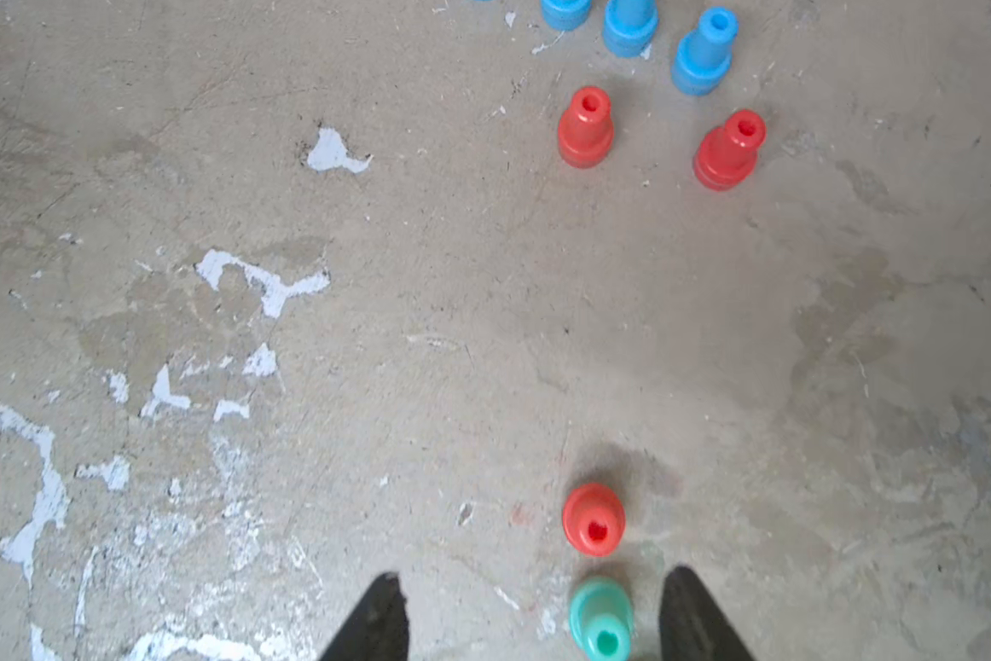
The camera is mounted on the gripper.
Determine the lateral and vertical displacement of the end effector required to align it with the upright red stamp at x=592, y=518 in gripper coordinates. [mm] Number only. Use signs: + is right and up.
+22, -83
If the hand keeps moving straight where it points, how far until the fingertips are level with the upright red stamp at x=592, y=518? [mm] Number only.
92
